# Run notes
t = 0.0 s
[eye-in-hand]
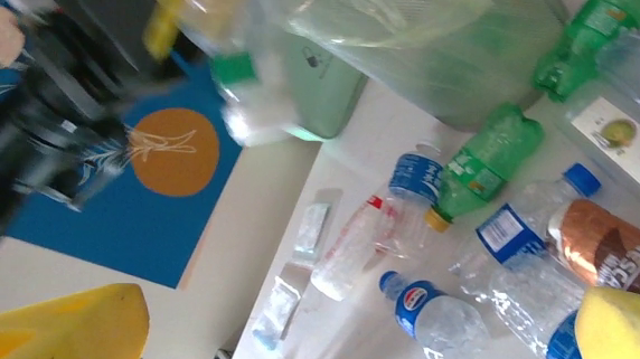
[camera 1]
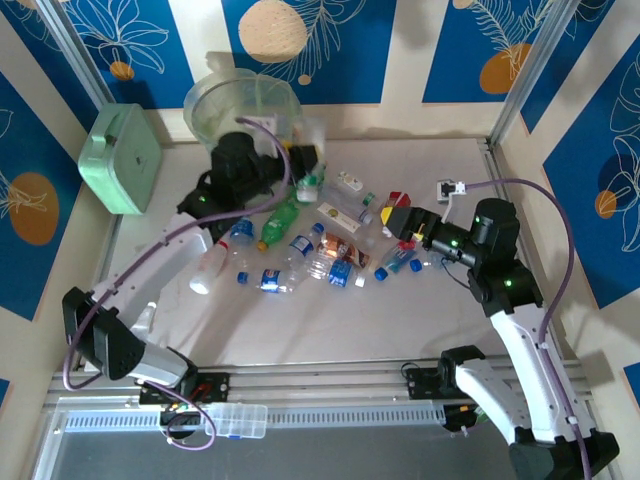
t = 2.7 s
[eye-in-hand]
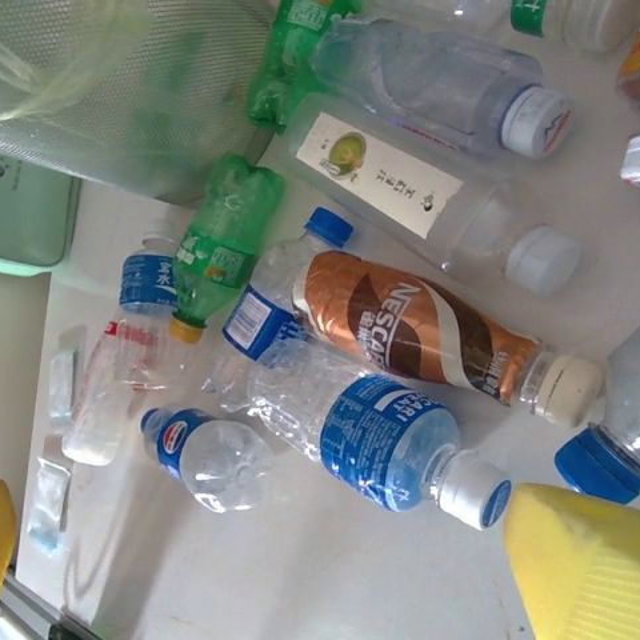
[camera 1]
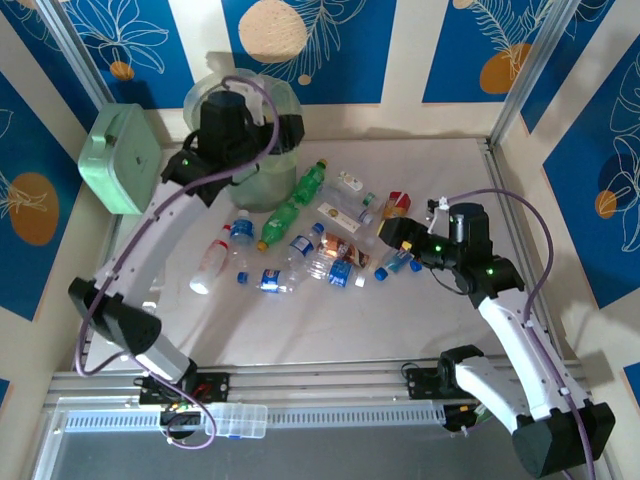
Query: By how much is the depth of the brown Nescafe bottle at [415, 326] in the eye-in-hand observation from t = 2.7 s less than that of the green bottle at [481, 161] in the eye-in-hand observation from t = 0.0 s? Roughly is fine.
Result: 0.19 meters
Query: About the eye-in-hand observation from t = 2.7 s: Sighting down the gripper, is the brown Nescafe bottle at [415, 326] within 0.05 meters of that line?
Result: nope
